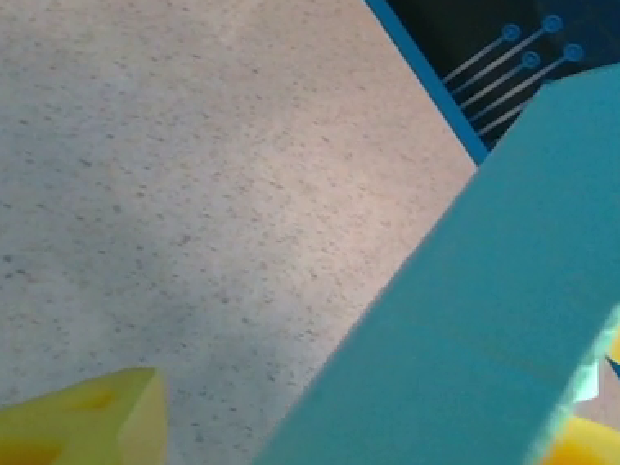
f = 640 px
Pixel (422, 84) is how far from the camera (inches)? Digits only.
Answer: 28.0
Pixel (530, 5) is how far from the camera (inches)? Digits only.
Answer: 26.2
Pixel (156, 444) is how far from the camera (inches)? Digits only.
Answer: 3.7
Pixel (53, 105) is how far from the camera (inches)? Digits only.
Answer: 14.4
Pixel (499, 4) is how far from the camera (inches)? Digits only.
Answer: 26.9
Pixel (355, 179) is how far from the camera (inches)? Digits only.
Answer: 21.0
